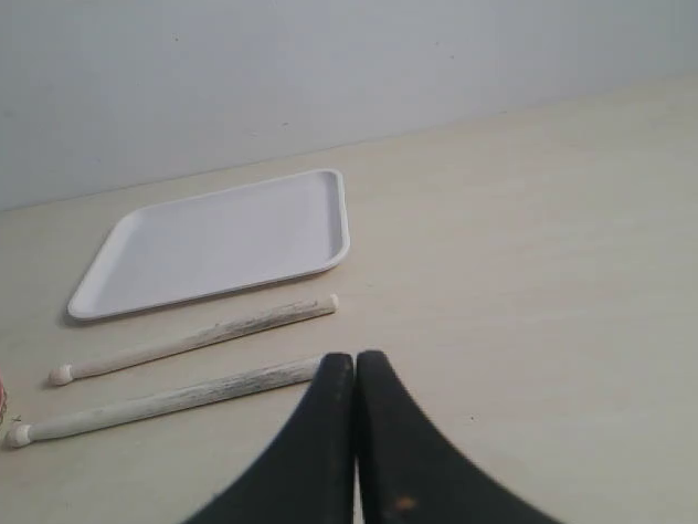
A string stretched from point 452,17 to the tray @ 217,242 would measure 345 millimetres.
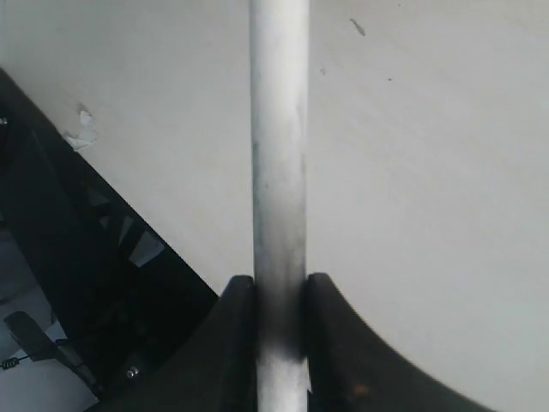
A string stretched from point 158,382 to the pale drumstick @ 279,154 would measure 53 millimetres.
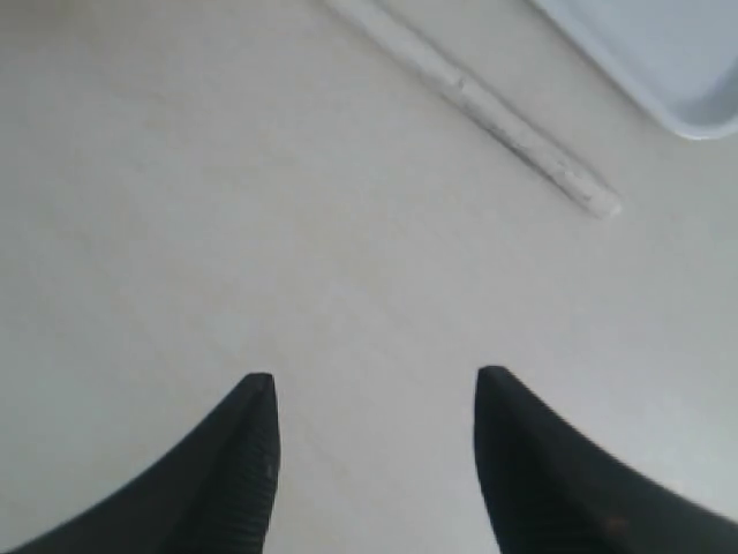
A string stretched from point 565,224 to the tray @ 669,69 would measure 82 millimetres.
